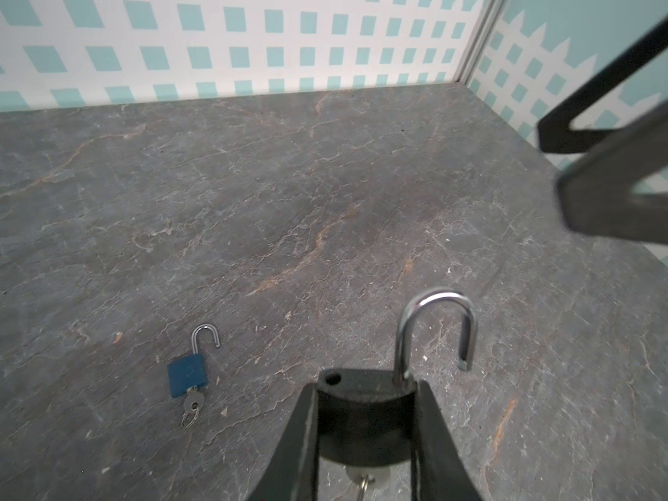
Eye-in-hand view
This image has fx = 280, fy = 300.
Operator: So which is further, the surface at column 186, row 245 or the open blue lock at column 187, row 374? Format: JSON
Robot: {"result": "surface at column 186, row 245"}
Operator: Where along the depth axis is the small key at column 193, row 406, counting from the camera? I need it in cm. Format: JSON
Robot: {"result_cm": 23.9}
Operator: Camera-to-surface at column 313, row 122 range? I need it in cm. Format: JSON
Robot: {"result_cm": 47.1}
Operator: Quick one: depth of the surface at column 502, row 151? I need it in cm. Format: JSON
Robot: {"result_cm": 51.4}
